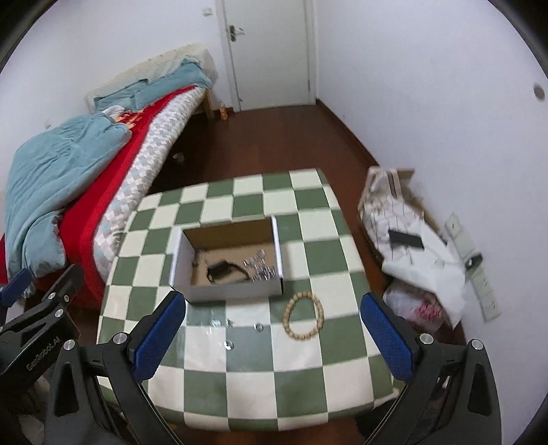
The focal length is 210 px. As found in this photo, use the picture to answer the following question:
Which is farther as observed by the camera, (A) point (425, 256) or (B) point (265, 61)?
(B) point (265, 61)

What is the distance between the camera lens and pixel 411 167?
2.742 ft

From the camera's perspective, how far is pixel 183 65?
4.683 feet

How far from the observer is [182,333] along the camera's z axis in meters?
0.317

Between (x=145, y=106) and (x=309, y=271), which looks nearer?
(x=309, y=271)

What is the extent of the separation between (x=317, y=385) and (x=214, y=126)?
7.172ft

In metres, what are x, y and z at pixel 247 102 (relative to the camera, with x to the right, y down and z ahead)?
(-0.282, -1.433, 2.008)

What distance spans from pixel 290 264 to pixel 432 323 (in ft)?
2.021

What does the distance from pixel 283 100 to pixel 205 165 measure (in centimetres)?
131.4

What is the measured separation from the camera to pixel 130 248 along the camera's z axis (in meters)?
0.445

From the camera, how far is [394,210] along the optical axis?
2.532 feet

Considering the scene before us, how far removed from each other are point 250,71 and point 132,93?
49.48 inches

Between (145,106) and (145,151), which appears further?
(145,106)

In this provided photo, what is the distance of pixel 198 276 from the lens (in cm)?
38.7

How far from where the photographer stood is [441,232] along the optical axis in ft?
2.199

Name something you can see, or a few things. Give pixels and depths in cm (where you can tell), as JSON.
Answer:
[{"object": "wooden bead bracelet", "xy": [303, 320]}, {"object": "black band", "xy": [223, 269]}, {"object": "green-and-cream checkered table", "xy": [260, 383], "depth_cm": 26.2}, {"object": "phone", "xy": [406, 240], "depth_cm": 66.6}, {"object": "blue duvet", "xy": [55, 171]}, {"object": "white cardboard box", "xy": [236, 291], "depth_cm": 32.5}]

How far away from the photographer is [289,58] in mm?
1615

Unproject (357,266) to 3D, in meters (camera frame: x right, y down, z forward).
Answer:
(0.160, 0.065, 0.374)
